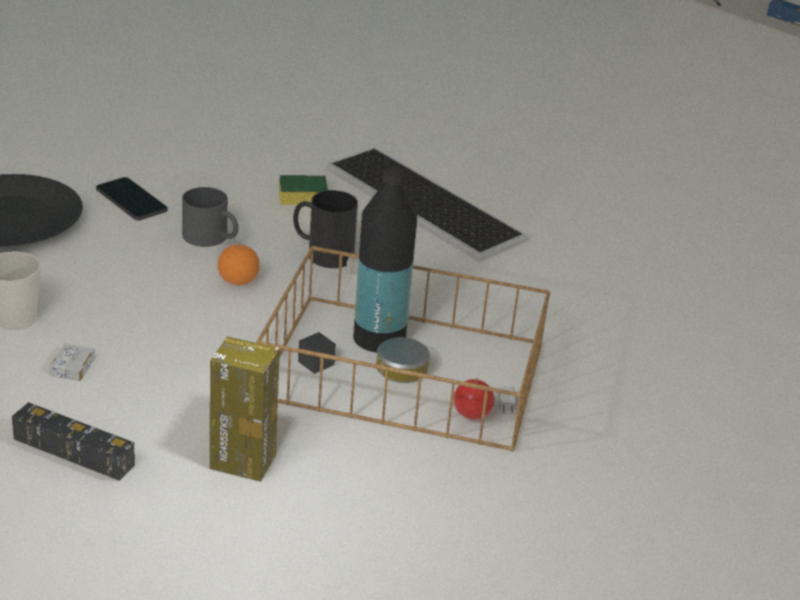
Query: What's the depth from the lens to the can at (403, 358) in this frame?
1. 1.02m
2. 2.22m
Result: 2.
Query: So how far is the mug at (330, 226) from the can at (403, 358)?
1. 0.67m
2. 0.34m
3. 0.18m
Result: 2.
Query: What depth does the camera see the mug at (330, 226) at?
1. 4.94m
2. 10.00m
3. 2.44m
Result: 3.
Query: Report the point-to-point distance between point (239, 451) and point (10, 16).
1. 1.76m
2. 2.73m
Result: 1.
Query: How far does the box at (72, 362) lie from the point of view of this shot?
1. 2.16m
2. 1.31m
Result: 1.
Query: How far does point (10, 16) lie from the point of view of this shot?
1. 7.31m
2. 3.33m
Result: 2.
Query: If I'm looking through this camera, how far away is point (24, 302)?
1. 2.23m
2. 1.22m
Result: 1.
